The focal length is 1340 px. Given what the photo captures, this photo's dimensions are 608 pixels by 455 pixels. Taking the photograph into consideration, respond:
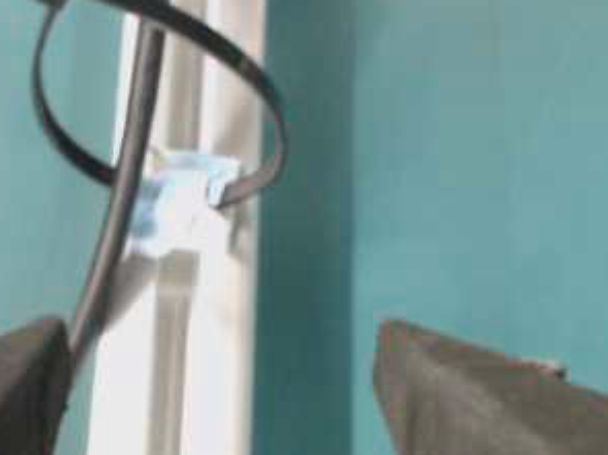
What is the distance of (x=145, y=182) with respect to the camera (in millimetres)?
250

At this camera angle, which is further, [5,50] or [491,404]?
[5,50]

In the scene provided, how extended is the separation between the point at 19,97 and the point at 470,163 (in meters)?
0.106

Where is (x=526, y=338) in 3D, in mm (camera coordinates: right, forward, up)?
(45, 279, -23)

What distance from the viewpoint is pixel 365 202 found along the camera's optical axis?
29.6cm

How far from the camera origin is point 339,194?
0.297m

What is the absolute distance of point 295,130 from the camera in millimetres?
305

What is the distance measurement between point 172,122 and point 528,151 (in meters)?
0.079

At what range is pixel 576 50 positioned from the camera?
1.038 feet

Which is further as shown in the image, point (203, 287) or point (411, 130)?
point (411, 130)

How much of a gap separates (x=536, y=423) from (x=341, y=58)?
220 mm

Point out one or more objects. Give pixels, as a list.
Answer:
- wire (130, 132)

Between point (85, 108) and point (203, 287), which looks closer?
point (203, 287)

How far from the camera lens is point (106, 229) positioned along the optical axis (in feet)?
0.807

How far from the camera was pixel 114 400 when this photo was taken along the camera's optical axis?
250mm

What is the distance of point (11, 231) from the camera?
0.293 m

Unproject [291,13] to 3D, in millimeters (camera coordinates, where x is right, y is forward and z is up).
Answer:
(-3, 320, 50)
